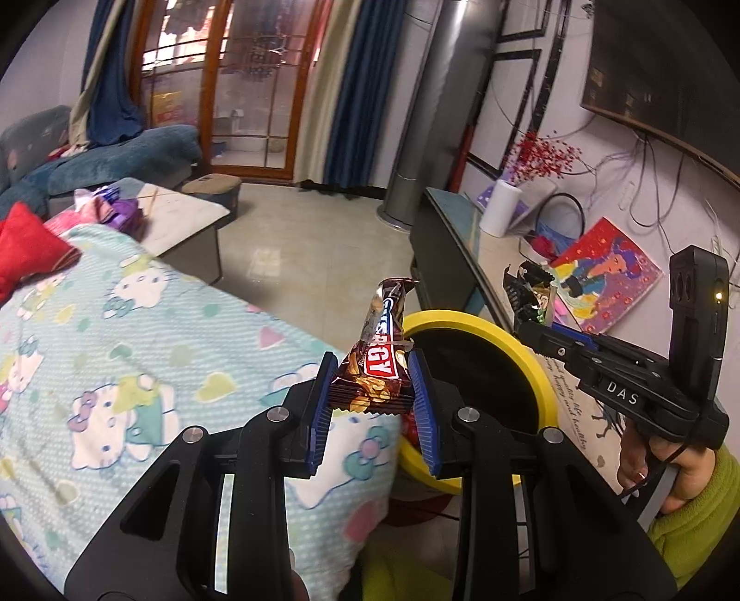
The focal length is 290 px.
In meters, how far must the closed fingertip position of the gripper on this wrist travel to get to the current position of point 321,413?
0.050

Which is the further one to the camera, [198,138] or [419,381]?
[198,138]

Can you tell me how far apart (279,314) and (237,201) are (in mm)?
849

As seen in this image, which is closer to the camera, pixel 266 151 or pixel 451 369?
pixel 451 369

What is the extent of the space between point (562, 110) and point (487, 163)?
637 mm

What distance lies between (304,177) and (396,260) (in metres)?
0.974

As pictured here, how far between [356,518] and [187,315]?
240 mm

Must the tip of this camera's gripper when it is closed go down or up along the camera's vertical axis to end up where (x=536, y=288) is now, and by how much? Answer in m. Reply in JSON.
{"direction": "up", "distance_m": 0.039}

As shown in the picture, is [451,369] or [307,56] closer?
[451,369]

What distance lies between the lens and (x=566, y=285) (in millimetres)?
701

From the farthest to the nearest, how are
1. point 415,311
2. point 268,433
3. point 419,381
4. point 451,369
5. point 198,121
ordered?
point 198,121 > point 415,311 > point 451,369 > point 419,381 > point 268,433

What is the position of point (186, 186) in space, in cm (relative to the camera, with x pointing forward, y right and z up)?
(123.7, -99.9, 59.3)

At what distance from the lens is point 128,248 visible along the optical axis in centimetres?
29.5

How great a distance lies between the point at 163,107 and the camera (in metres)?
1.527

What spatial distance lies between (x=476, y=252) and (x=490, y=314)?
22.2 centimetres

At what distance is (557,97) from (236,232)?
1710mm

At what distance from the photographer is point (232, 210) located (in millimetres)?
1423

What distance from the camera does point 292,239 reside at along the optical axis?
1.445m

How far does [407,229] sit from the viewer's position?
1776 millimetres

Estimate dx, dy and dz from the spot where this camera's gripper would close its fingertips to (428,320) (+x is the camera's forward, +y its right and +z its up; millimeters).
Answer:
(272, 85, -2)

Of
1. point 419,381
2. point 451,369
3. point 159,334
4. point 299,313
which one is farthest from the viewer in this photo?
point 299,313

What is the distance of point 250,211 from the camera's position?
1.598 meters

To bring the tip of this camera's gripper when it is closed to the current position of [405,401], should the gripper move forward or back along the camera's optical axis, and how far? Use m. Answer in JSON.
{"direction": "back", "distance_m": 0.026}

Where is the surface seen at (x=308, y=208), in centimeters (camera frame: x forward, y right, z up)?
(176.2, -39.7, 55.8)

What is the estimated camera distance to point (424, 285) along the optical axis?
3.728 ft

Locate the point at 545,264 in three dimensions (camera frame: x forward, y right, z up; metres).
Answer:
(0.792, 0.565, 0.097)

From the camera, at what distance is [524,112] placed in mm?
1032
